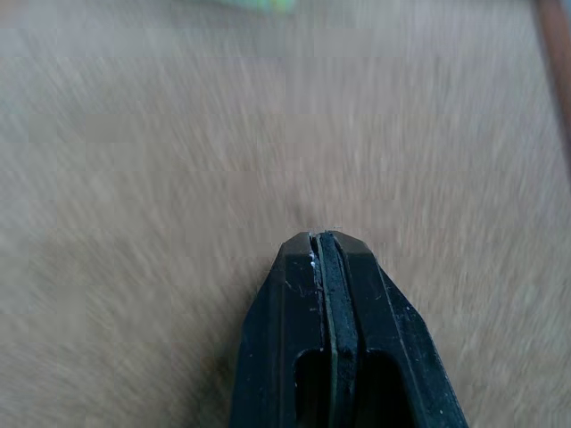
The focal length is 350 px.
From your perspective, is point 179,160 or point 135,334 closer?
point 135,334

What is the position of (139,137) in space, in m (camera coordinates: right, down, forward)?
(-0.057, -0.030, 0.137)

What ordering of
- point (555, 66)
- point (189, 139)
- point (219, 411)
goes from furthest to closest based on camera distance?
point (555, 66), point (189, 139), point (219, 411)

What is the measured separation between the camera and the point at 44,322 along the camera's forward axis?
0.327ft

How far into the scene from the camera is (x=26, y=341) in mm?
97

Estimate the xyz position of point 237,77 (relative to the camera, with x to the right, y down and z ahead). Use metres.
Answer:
(-0.022, -0.063, 0.159)

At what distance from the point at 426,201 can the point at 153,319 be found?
4.03 inches

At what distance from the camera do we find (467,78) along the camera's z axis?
6.75 inches

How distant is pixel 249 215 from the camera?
0.400 ft

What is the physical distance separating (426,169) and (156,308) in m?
0.111

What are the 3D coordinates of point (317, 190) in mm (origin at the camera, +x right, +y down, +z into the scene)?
(12, -9, 130)

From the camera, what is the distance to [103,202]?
12.1cm

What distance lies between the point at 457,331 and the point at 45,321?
122mm

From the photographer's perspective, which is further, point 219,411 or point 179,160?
point 179,160

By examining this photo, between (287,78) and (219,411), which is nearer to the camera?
(219,411)

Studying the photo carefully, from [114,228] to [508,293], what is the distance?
132 millimetres

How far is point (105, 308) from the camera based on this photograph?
4.03 inches

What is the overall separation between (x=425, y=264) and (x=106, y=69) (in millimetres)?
157

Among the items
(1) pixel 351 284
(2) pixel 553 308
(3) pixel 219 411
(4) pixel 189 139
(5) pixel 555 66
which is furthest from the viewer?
(5) pixel 555 66

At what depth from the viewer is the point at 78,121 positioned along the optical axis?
5.49 inches

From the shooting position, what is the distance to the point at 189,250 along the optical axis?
114 mm

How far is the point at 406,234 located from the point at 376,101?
68mm

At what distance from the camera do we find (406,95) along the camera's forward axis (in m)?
0.161
